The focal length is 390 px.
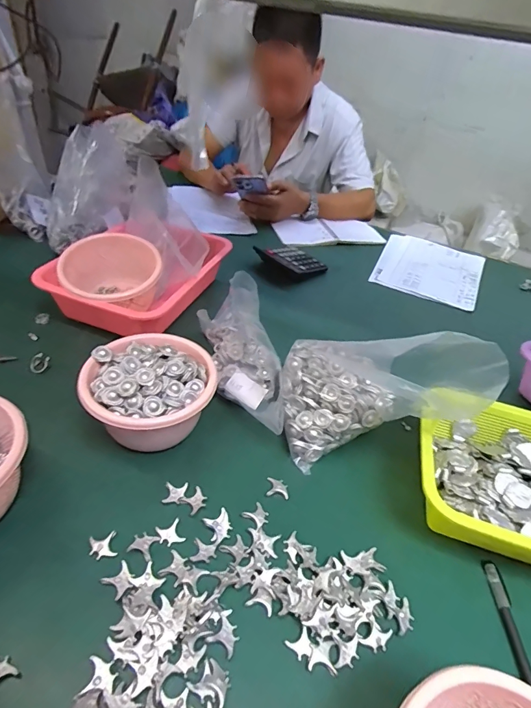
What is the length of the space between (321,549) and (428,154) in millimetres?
1872

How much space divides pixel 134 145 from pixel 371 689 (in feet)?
5.470

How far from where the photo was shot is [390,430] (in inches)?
21.11

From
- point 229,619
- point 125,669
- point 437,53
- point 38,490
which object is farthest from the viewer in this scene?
point 437,53

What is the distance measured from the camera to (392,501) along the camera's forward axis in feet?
1.482

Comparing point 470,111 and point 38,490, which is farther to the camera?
point 470,111

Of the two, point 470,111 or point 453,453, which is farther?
point 470,111

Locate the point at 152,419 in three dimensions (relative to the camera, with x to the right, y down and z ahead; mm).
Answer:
(-116, 67, 400)

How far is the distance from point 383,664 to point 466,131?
6.431ft

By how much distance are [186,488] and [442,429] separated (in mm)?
337

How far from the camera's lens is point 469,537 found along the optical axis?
0.410m

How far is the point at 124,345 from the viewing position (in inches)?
18.92

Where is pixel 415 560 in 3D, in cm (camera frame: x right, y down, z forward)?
(15.3, 21.1, 40.0)

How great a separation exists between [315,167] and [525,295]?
2.137 ft

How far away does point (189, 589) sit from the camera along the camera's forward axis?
35.3 centimetres

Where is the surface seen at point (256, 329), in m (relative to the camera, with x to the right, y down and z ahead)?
(-0.013, -0.035, 0.565)

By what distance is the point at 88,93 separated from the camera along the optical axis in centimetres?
165.4

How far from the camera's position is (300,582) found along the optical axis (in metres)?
0.366

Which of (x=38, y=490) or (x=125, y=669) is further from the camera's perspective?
(x=38, y=490)

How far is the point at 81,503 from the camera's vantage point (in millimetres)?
398

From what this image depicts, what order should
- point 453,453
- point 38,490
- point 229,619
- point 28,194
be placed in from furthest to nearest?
point 28,194 > point 453,453 > point 38,490 > point 229,619

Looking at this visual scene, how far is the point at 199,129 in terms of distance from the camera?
1.225ft

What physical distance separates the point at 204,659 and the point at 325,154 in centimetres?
116.5
